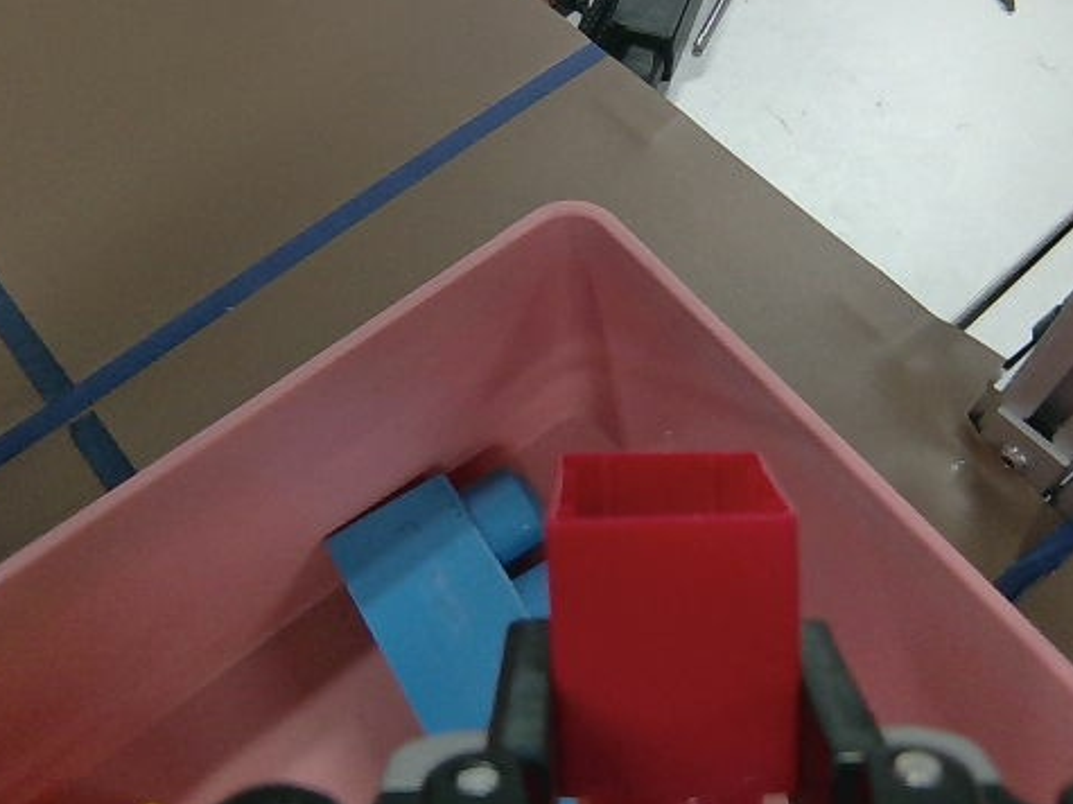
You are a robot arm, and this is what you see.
Please check if the red block's width goes beyond 0.6 inches. -> yes
i need the depth for the red block
No need to be exact. Tell me briefly. -> Roughly 5 inches from the viewpoint.
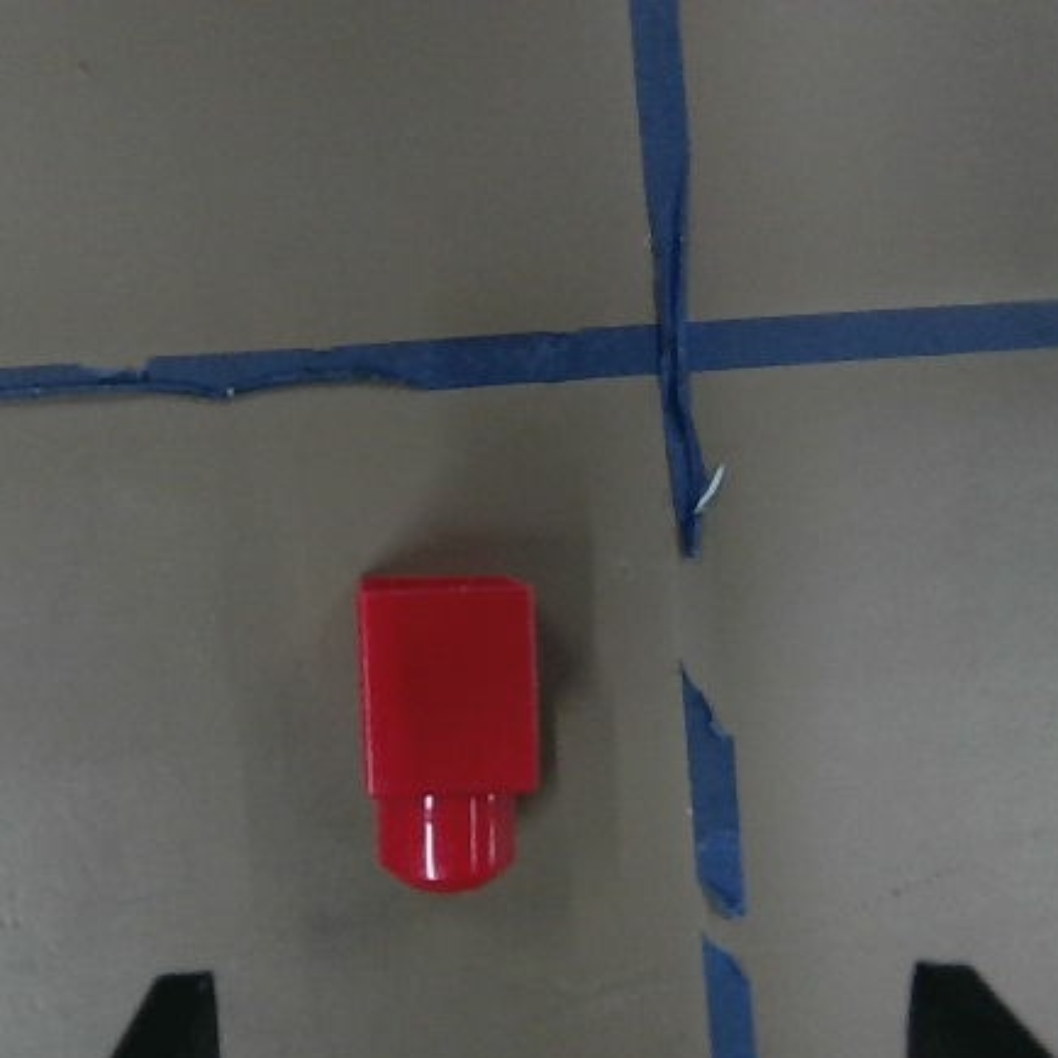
i need the depth for the red block
No need to be exact. Tell me briefly. -> Roughly 8 inches from the viewpoint.
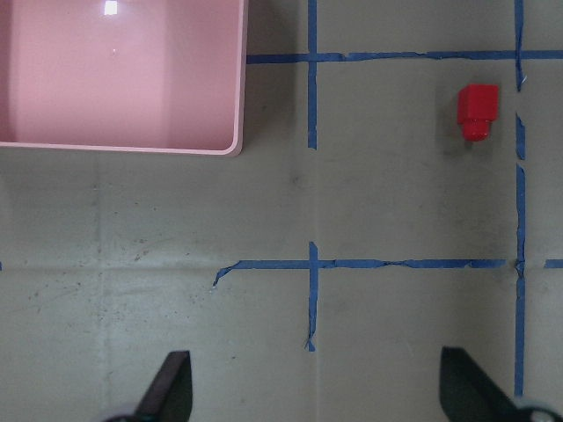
i need the depth for the red block
No need to be exact. Tell me briefly. -> Roughly 17 inches from the viewpoint.
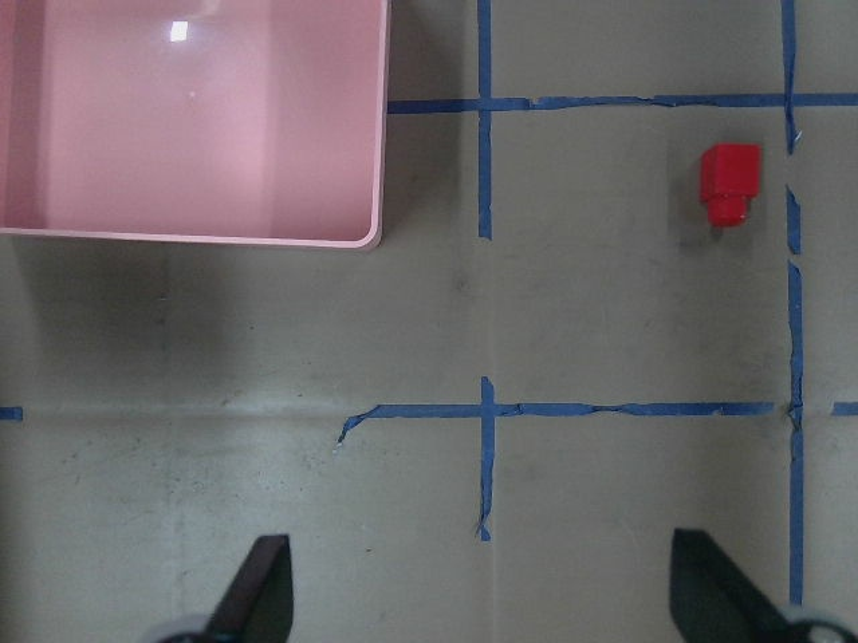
i need the depth for the red block
No need to be exact. Tell me briefly. -> Roughly 18 inches from the viewpoint.
